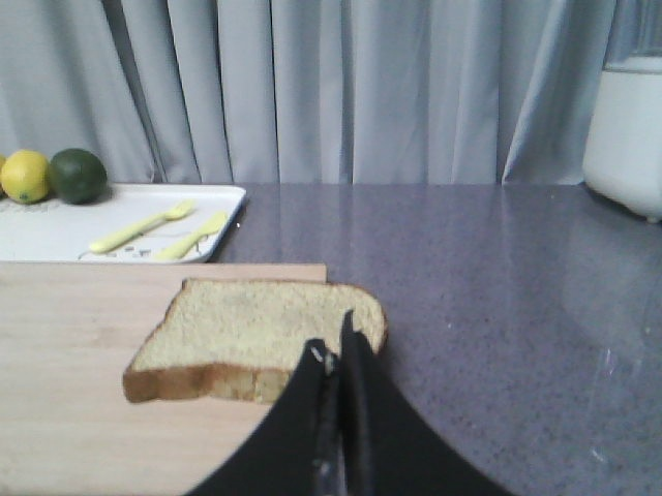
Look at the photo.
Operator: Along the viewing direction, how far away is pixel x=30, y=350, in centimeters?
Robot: 31.9 cm
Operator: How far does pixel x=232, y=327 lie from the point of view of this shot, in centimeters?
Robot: 31.2 cm
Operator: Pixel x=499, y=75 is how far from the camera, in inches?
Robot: 28.4 in
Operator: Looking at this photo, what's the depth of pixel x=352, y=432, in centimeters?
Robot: 8.4 cm
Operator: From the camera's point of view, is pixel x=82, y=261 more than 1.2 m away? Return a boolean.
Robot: false
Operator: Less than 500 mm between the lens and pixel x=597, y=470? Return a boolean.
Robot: true
